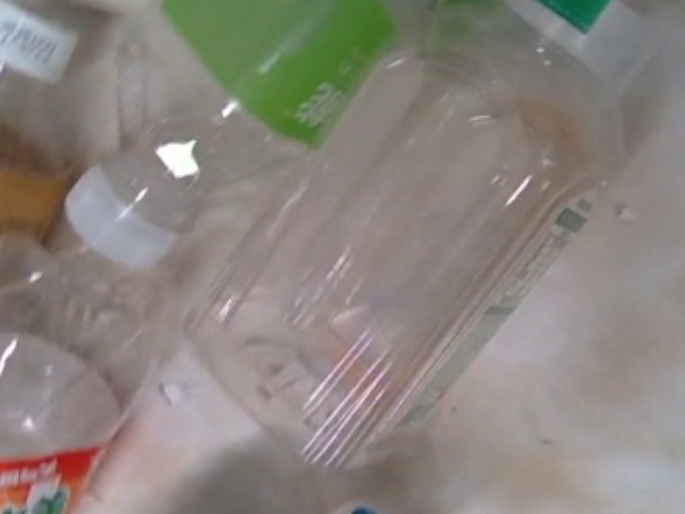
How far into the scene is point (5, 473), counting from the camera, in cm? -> 23.1
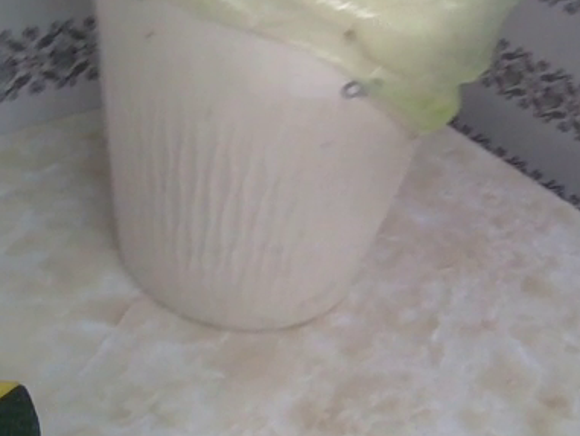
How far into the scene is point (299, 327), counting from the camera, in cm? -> 48.5
